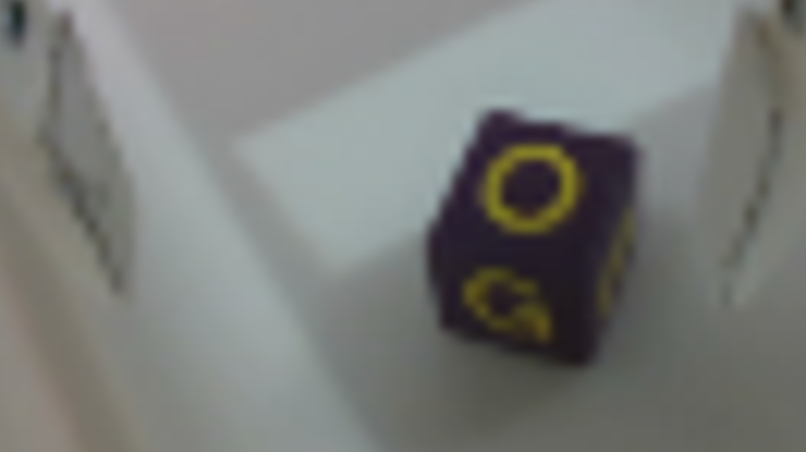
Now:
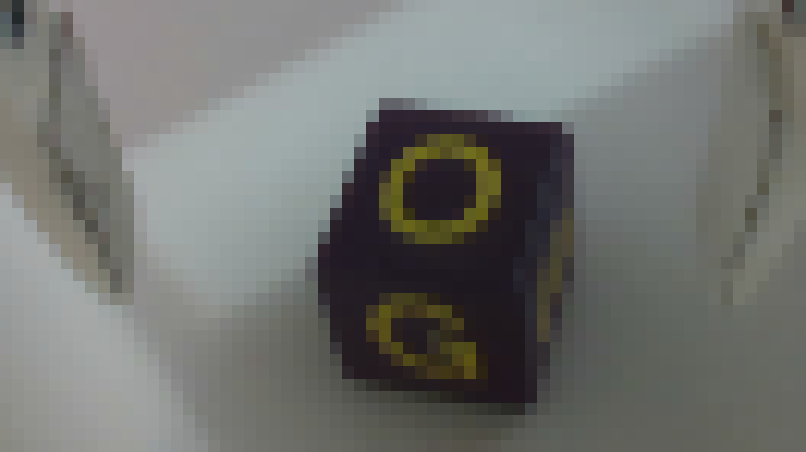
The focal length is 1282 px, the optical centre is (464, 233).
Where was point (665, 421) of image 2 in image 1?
[700, 385]
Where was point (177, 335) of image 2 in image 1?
[308, 288]
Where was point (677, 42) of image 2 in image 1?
[739, 65]
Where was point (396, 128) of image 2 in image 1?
[502, 134]
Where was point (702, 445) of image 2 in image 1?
[728, 407]
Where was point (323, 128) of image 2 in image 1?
[433, 121]
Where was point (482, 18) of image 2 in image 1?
[572, 33]
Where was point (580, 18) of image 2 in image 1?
[656, 38]
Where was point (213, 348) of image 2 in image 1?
[337, 300]
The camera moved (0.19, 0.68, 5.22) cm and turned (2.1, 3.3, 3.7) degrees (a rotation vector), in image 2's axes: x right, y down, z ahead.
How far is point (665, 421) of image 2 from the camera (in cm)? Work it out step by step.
In image 1: (700, 385)
Lens distortion: small
Without the rotation = (700, 385) rotated by (-2.1, -3.3, -3.7) degrees = (636, 418)
Shift in x = 636 - 665 = -29 px
Pixels from centre = 636 - 464 = 172 px
Depth = (focal length · move right - pixels from centre · move ahead) / shift = (1282 · 0.19 - 172 · 5.22) / (-29) = (243.58 - 897.84) / (-29) = -654.26 / (-29) = 22.6 cm
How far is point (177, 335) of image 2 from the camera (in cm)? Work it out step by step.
In image 1: (308, 288)
Lens distortion: small
Without the rotation = (308, 288) rotated by (-2.1, -3.3, -3.7) degrees = (237, 348)
Shift in x = 237 - 177 = 60 px
Pixels from centre = 237 - 464 = -227 px
Depth = (focal length · move right - pixels from centre · move ahead) / shift = (1282 · 0.19 - (-227) · 5.22) / 60 = (243.58 - (-1184.94)) / 60 = 1428.52 / 60 = 23.8 cm
